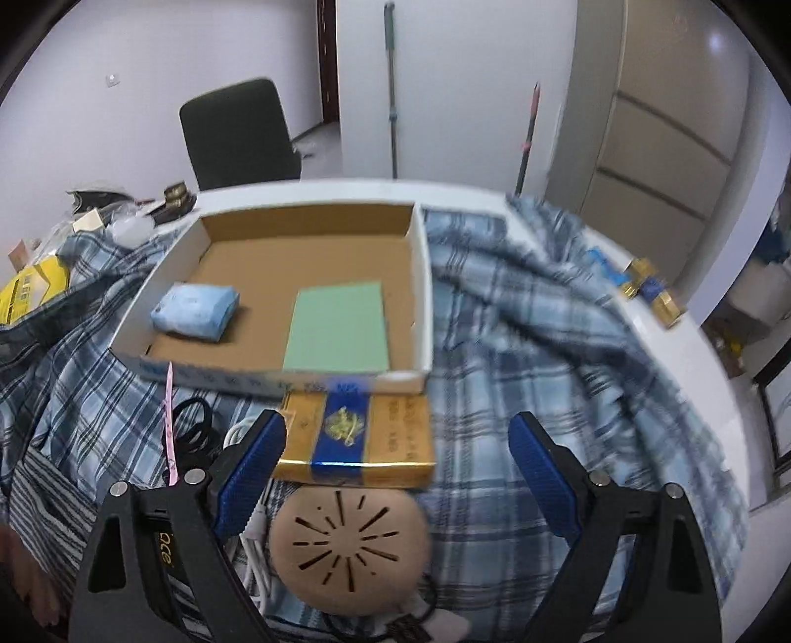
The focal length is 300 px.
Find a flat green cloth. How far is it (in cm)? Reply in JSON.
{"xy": [335, 327], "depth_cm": 21.8}
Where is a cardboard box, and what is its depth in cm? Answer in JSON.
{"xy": [306, 277], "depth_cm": 26.0}
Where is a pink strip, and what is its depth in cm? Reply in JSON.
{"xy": [168, 421], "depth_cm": 13.5}
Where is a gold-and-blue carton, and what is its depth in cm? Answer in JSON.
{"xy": [353, 436], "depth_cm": 14.6}
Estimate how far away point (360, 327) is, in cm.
21.7
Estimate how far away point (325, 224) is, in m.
0.288
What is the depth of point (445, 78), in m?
0.895
